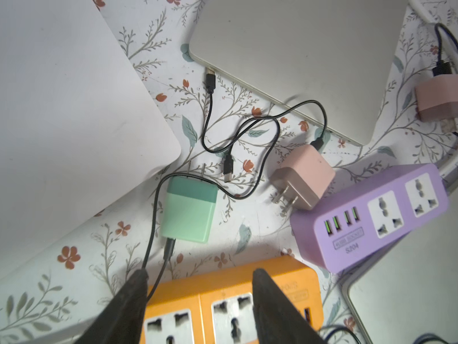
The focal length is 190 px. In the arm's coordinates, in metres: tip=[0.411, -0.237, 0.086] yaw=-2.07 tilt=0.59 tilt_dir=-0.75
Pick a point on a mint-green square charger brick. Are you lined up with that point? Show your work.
Mint-green square charger brick: pixel (188, 217)
Spot straight below the gripper: (190, 241)
Offset right in the image ~ -0.003 m
Offset up in the image ~ 0.021 m
Image right, in the arm's axes = (cos(yaw), sin(yaw)) = (cos(-2.07), sin(-2.07)) = (-0.479, -0.878)
Image up, in the arm's axes = (-sin(yaw), cos(yaw)) = (0.878, -0.479)
Move = offset right * image right + offset up * image up = -0.003 * (-0.479, -0.878) + 0.021 * (0.878, -0.479) = (0.020, -0.007) m
New position = tip + move = (0.411, -0.237) + (0.020, -0.007) = (0.431, -0.244) m
Length of the move = sqrt(0.020**2 + (-0.007)**2) = 0.021 m
Lined up (within 0.02 m)? 0.021 >= 0.02, so no
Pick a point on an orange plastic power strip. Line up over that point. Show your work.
Orange plastic power strip: pixel (225, 278)
Spot straight below the gripper: (190, 241)
Offset right in the image ~ 0.029 m
Offset up in the image ~ -0.026 m
Image right, in the arm's axes = (cos(yaw), sin(yaw)) = (cos(-2.07), sin(-2.07)) = (-0.479, -0.878)
Image up, in the arm's axes = (-sin(yaw), cos(yaw)) = (0.878, -0.479)
Move = offset right * image right + offset up * image up = 0.029 * (-0.479, -0.878) + (-0.026) * (0.878, -0.479) = (-0.037, -0.013) m
New position = tip + move = (0.411, -0.237) + (-0.037, -0.013) = (0.374, -0.250) m
Length of the move = sqrt((-0.037)**2 + (-0.013)**2) = 0.039 m
Lined up before the move (within 0.02 m)? 0.039 >= 0.02, so no
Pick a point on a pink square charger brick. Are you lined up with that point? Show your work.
Pink square charger brick: pixel (302, 179)
Spot straight below the gripper: (190, 241)
Offset right in the image ~ 0.099 m
Offset up in the image ~ 0.051 m
Image right, in the arm's axes = (cos(yaw), sin(yaw)) = (cos(-2.07), sin(-2.07)) = (-0.479, -0.878)
Image up, in the arm's axes = (-sin(yaw), cos(yaw)) = (0.878, -0.479)
Move = offset right * image right + offset up * image up = 0.099 * (-0.479, -0.878) + 0.051 * (0.878, -0.479) = (-0.003, -0.111) m
New position = tip + move = (0.411, -0.237) + (-0.003, -0.111) = (0.408, -0.348) m
Length of the move = sqrt((-0.003)**2 + (-0.111)**2) = 0.111 m
Lined up (within 0.02 m)? 0.111 >= 0.02, so no
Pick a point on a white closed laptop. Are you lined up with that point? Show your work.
White closed laptop: pixel (31, 104)
Spot straight below the gripper: (190, 241)
Offset right in the image ~ -0.119 m
Offset up in the image ~ 0.101 m
Image right, in the arm's axes = (cos(yaw), sin(yaw)) = (cos(-2.07), sin(-2.07)) = (-0.479, -0.878)
Image up, in the arm's axes = (-sin(yaw), cos(yaw)) = (0.878, -0.479)
Move = offset right * image right + offset up * image up = -0.119 * (-0.479, -0.878) + 0.101 * (0.878, -0.479) = (0.146, 0.056) m
New position = tip + move = (0.411, -0.237) + (0.146, 0.056) = (0.557, -0.181) m
Length of the move = sqrt(0.146**2 + 0.056**2) = 0.156 m
Lined up (within 0.02 m)? 0.156 >= 0.02, so no
